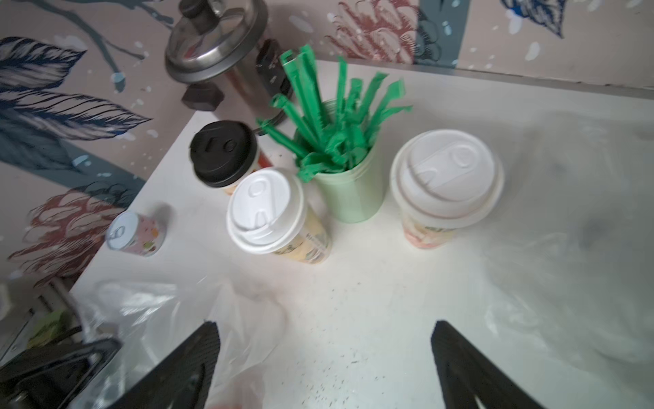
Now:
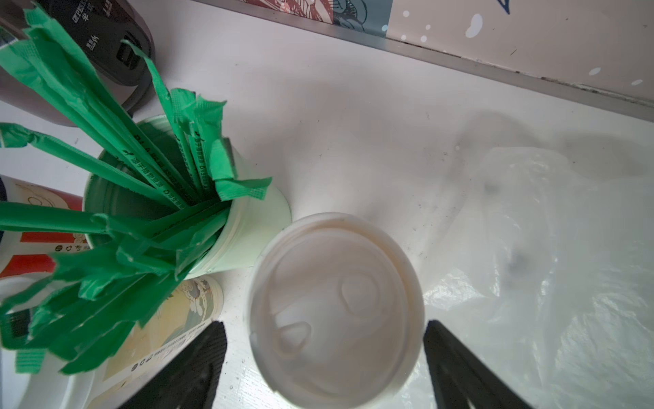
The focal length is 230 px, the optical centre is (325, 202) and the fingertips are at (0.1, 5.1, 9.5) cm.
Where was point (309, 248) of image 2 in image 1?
[431, 139]
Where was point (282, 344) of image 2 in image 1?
[419, 180]
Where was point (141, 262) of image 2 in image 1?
[351, 126]
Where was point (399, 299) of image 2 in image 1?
[489, 160]
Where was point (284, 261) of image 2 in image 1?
[417, 145]
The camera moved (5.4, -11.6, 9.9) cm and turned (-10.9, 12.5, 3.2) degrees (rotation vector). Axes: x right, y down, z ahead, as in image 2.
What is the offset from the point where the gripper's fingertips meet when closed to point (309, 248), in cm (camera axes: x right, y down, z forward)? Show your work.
Match in image 1: (431, 139)
Lens distortion: small
Corrected for the turn = (431, 139) rotated by (10.9, -12.5, -3.2) degrees = (375, 91)
Parallax in y = 91 - 248 = -157 px
Pixels from centre = 91 - 202 = -111 px
Depth = (focal length × move down - pixels from centre × move ahead) / parallax = (230 × (-11.6) - (-111) × 9.9) / (-157) = (-2668 - (-1098.9)) / (-157) = -1569.1 / (-157) = 10.0 cm
Right of the camera = (x - centre x) × depth / focal length = (309 - 325) × 10.0 / 230 = -0.7 cm
Down from the camera = (y - centre y) × depth / focal length = (248 - 202) × 10.0 / 230 = 2.0 cm
Offset = (right, down, depth) - fingertips = (-0.7, 2.0, 10.0) - (0.1, 5.1, 9.5) = (-0.8, -3.1, 0.5) cm
Would the fingertips close on that exact spot? no
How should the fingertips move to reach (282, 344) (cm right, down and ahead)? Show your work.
Match in image 1: (419, 180)
Lens distortion: small
Corrected for the turn = (419, 180) rotated by (10.9, -12.5, -3.2) degrees = (364, 133)
Parallax in y = 133 - 344 = -211 px
Pixels from centre = 133 - 202 = -69 px
Depth = (focal length × move down - pixels from centre × move ahead) / parallax = (230 × (-11.6) - (-69) × 9.9) / (-211) = (-2668 - (-683.1)) / (-211) = -1984.9 / (-211) = 9.4 cm
Right of the camera ≈ -1.7 cm
Down from the camera ≈ 5.4 cm
Offset = (right, down, depth) - fingertips = (-1.7, 5.4, 9.4) - (0.1, 5.1, 9.5) = (-1.8, 0.3, -0.1) cm
Would the fingertips close on that exact spot? yes
